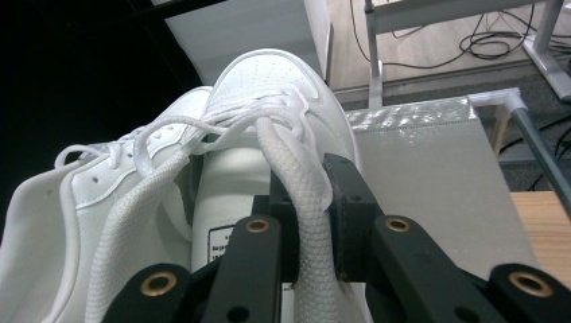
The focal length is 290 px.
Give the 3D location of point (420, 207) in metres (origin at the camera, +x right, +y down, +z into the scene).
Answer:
(0.093, 0.032, 0.200)

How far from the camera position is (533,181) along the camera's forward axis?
1.038 m

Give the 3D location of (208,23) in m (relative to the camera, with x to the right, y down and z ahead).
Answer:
(-0.404, -0.723, 1.533)

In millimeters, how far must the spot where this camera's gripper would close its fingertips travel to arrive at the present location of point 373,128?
166

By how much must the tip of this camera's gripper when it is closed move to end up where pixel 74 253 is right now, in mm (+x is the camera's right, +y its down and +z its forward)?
(-116, 41, 36)

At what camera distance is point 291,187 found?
0.082 m

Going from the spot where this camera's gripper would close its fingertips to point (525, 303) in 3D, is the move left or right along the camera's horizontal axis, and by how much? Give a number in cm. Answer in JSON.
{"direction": "right", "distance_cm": 3.3}

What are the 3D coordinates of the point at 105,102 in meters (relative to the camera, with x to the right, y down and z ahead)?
(-0.767, -0.248, 1.245)

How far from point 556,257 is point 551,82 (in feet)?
4.414

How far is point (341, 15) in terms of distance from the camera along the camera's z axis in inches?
92.38

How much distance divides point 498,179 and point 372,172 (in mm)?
83

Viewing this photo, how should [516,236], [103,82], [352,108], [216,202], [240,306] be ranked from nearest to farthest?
1. [240,306]
2. [216,202]
3. [516,236]
4. [103,82]
5. [352,108]

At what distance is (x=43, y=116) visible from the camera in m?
1.023

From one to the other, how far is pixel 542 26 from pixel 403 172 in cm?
167.9

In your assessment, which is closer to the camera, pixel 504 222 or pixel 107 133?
pixel 504 222

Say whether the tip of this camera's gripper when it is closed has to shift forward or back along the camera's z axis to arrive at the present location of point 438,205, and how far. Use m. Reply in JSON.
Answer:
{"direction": "forward", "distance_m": 0.085}

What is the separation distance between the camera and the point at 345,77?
70.10 inches

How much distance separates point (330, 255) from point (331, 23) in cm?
250.2

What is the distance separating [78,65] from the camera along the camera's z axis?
1.154 m

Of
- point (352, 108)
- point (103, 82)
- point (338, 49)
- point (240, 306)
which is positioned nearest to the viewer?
point (240, 306)

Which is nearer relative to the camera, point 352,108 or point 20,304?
point 20,304

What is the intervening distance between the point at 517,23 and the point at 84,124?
224.5cm

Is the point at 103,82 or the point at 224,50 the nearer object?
the point at 103,82

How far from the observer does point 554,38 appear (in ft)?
4.729

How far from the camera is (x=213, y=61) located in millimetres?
1700

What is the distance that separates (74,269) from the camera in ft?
0.482

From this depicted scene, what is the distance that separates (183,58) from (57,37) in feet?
2.214
